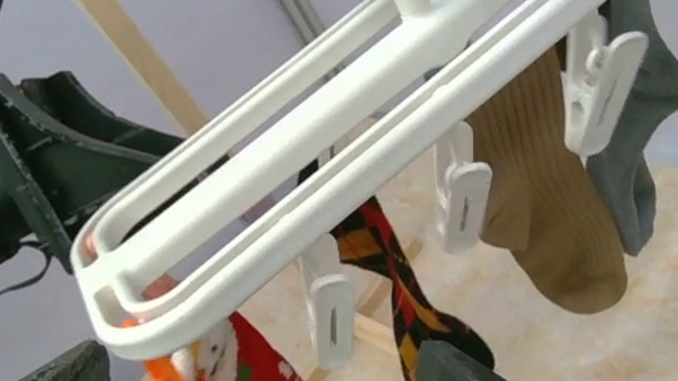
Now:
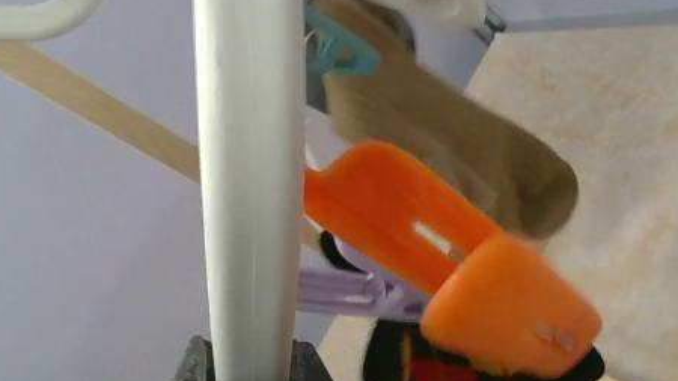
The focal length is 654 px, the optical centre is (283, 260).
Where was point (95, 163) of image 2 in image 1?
hidden
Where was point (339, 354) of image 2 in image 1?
hidden
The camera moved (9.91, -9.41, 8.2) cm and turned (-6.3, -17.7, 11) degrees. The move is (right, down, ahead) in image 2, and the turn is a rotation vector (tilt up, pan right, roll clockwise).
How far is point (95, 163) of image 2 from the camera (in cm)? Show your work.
Match in image 1: hidden, so can't triangulate
Depth by eye ~ 77.0 cm
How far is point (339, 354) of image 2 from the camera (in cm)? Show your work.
Match in image 1: hidden, so can't triangulate
Depth by eye ~ 85.5 cm
